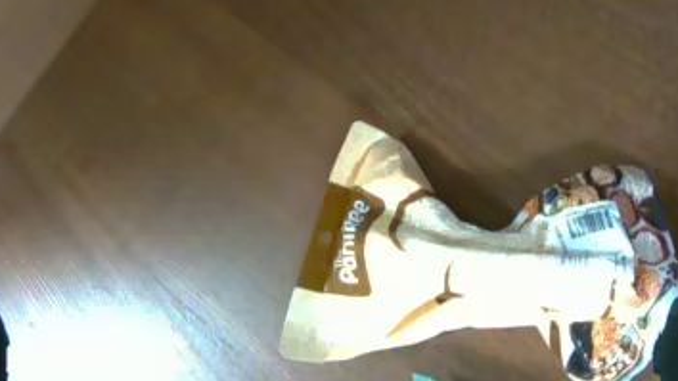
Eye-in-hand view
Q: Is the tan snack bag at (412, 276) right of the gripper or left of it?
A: right
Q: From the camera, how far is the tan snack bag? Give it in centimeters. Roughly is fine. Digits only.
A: 36
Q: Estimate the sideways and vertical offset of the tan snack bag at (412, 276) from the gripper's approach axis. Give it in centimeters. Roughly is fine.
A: 3 right / 17 down
